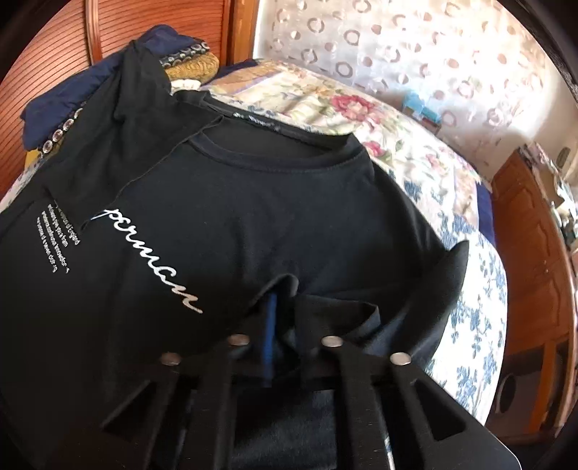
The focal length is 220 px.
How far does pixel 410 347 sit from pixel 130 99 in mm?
361

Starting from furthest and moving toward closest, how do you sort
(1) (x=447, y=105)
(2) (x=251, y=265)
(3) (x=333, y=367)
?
(1) (x=447, y=105) > (2) (x=251, y=265) > (3) (x=333, y=367)

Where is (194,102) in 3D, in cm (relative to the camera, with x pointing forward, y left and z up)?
(21.8, 10.7, 16.6)

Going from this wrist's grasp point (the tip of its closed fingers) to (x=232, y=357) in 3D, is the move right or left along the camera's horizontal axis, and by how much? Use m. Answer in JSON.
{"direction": "left", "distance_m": 0.019}

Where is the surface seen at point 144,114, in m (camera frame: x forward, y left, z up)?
(0.196, 0.165, 0.150)

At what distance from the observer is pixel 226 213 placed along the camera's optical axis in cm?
15.5

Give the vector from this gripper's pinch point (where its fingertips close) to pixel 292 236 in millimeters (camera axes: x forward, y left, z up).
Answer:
(23, -6, 38)

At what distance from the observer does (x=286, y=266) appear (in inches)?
5.52

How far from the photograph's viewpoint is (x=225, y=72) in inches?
30.67

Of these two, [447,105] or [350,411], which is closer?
[350,411]

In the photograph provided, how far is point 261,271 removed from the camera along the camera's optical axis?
0.449 ft

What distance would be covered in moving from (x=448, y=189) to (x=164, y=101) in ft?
3.020

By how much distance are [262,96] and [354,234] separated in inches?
32.71

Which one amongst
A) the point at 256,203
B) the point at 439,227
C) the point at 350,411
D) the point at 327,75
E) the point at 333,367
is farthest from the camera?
the point at 327,75

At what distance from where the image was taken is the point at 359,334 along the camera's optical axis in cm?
11.1

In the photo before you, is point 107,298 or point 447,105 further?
point 447,105

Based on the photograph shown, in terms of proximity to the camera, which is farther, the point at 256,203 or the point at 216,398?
the point at 256,203

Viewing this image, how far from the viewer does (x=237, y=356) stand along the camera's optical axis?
0.072 m

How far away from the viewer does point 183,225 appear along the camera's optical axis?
14.6 cm

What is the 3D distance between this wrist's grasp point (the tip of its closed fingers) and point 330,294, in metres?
0.029

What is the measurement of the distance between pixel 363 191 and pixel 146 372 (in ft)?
0.641

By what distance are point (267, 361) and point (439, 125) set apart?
1.804 meters

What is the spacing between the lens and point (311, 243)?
15.1cm

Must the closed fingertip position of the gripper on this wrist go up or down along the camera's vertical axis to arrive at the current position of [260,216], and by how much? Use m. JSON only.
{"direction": "up", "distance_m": 0.053}

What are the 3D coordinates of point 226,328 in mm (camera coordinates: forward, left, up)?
(116, 32, -50)

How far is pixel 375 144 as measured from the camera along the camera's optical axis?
710mm

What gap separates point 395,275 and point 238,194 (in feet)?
0.434
